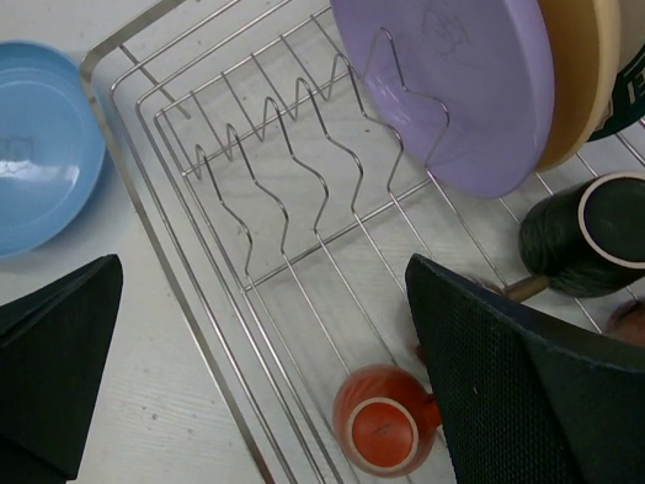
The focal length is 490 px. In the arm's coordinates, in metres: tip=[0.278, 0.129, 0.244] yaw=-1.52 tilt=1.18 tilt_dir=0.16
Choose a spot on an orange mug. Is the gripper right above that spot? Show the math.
Orange mug: at (384, 427)
Where the gripper would land: (347, 304)
Error right in the image ~ 0.026 m
Error up in the image ~ -0.071 m
Image right, in the arm's axes = (cos(yaw), sin(yaw)) = (cos(-1.52), sin(-1.52)) = (0.051, -0.999)
Image up, in the arm's axes = (-sin(yaw), cos(yaw)) = (0.999, 0.051)
Move = error right * image right + error up * image up = 0.026 * (0.051, -0.999) + (-0.071) * (0.999, 0.051) = (-0.070, -0.030) m
New position = tip + move = (0.278, 0.129) + (-0.070, -0.030) = (0.208, 0.099) m
Length of the move = sqrt((-0.070)**2 + (-0.030)**2) = 0.076 m
Lined up (within 0.02 m)? 0.076 >= 0.02, so no
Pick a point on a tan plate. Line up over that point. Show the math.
Tan plate: at (581, 5)
Where the gripper would land: (347, 304)
Error right in the image ~ 0.121 m
Error up in the image ~ 0.104 m
Image right, in the arm's axes = (cos(yaw), sin(yaw)) = (cos(-1.52), sin(-1.52)) = (0.051, -0.999)
Image up, in the arm's axes = (-sin(yaw), cos(yaw)) = (0.999, 0.051)
Move = error right * image right + error up * image up = 0.121 * (0.051, -0.999) + 0.104 * (0.999, 0.051) = (0.110, -0.116) m
New position = tip + move = (0.278, 0.129) + (0.110, -0.116) = (0.388, 0.013) m
Length of the move = sqrt(0.110**2 + (-0.116)**2) = 0.160 m
Lined up before the move (within 0.02 m)? 0.160 >= 0.02, so no
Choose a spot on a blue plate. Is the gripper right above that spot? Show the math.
Blue plate: at (3, 147)
Where the gripper would land: (347, 304)
Error right in the image ~ -0.321 m
Error up in the image ~ 0.154 m
Image right, in the arm's axes = (cos(yaw), sin(yaw)) = (cos(-1.52), sin(-1.52)) = (0.051, -0.999)
Image up, in the arm's axes = (-sin(yaw), cos(yaw)) = (0.999, 0.051)
Move = error right * image right + error up * image up = -0.321 * (0.051, -0.999) + 0.154 * (0.999, 0.051) = (0.137, 0.329) m
New position = tip + move = (0.278, 0.129) + (0.137, 0.329) = (0.415, 0.458) m
Length of the move = sqrt(0.137**2 + 0.329**2) = 0.356 m
Lined up (within 0.02 m)? 0.356 >= 0.02, so no
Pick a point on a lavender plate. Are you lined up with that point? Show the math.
Lavender plate: at (440, 31)
Where the gripper would land: (347, 304)
Error right in the image ~ 0.072 m
Error up in the image ~ 0.132 m
Image right, in the arm's axes = (cos(yaw), sin(yaw)) = (cos(-1.52), sin(-1.52)) = (0.051, -0.999)
Image up, in the arm's axes = (-sin(yaw), cos(yaw)) = (0.999, 0.051)
Move = error right * image right + error up * image up = 0.072 * (0.051, -0.999) + 0.132 * (0.999, 0.051) = (0.136, -0.065) m
New position = tip + move = (0.278, 0.129) + (0.136, -0.065) = (0.414, 0.064) m
Length of the move = sqrt(0.136**2 + (-0.065)**2) = 0.151 m
Lined up (within 0.02 m)? 0.151 >= 0.02, so no
